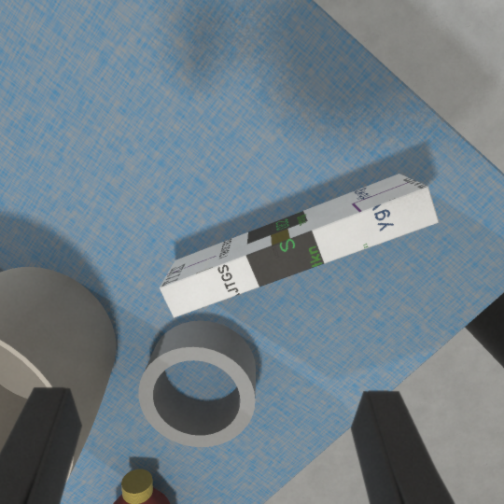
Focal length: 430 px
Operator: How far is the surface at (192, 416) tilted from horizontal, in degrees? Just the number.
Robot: 90
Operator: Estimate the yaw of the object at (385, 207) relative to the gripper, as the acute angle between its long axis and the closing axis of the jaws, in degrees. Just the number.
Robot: 24
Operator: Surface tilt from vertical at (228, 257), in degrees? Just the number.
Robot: 1
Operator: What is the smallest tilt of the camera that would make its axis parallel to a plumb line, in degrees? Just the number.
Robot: 18
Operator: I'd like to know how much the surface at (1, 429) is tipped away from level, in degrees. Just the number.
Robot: 83
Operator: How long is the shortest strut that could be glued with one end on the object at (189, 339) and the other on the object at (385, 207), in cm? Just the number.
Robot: 3.6
